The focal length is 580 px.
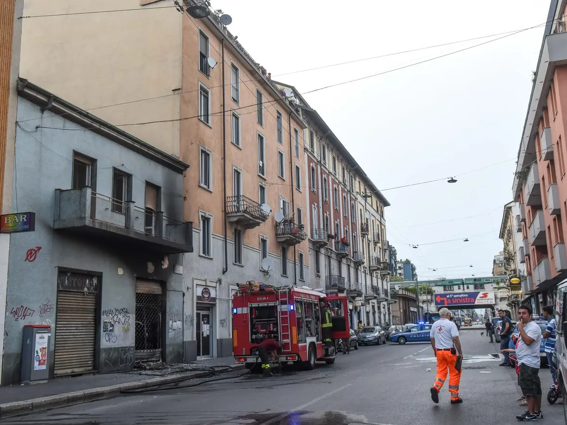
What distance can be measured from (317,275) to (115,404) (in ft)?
112

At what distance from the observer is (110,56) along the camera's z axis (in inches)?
1065

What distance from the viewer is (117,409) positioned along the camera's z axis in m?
11.4

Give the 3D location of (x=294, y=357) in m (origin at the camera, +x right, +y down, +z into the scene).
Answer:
(0.36, 4.80, 19.23)

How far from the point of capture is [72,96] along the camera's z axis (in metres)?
26.4

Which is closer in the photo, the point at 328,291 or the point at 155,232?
the point at 155,232

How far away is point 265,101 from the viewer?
3673cm

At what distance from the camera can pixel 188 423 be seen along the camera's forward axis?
902 cm

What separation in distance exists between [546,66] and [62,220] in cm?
2289

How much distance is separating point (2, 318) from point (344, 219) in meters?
43.3

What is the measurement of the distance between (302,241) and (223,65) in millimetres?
14981

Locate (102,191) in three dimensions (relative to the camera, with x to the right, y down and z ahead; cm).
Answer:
(-623, -73, 1991)

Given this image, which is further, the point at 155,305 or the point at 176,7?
the point at 176,7

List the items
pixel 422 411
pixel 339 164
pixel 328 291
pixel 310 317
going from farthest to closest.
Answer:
pixel 339 164, pixel 328 291, pixel 310 317, pixel 422 411

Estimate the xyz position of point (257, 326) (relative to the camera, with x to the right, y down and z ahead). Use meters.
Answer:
(-0.87, 3.80, 19.44)

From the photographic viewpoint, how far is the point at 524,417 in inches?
333

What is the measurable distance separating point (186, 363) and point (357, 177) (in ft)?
145

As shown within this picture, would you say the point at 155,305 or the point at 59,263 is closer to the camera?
the point at 59,263

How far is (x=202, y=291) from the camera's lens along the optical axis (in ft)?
85.7

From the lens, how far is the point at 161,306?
2291 centimetres

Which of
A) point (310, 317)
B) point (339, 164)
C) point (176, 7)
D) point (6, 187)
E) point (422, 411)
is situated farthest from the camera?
point (339, 164)

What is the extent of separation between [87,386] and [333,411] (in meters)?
7.90

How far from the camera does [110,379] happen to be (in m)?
17.0
